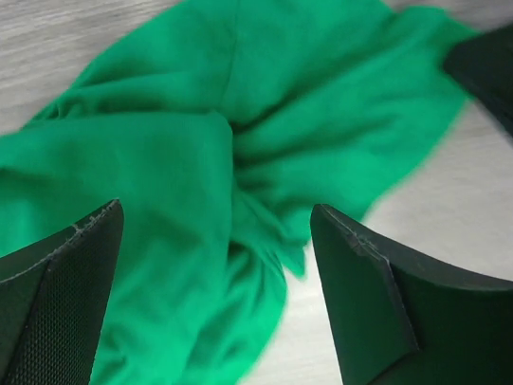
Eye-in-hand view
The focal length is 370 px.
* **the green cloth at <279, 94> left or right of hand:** right
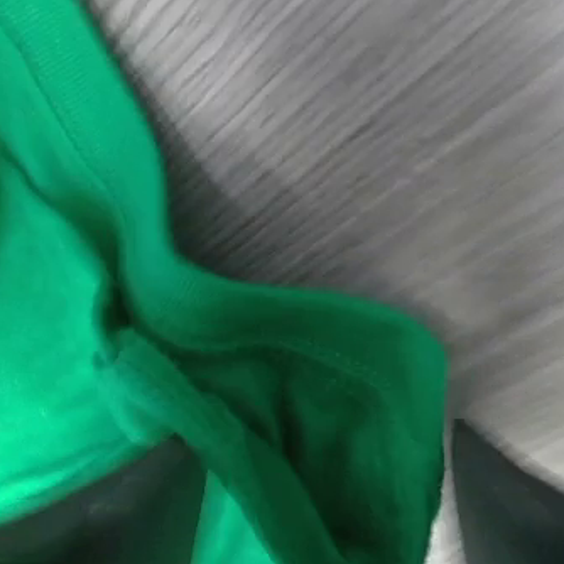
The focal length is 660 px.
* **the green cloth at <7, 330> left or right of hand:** left
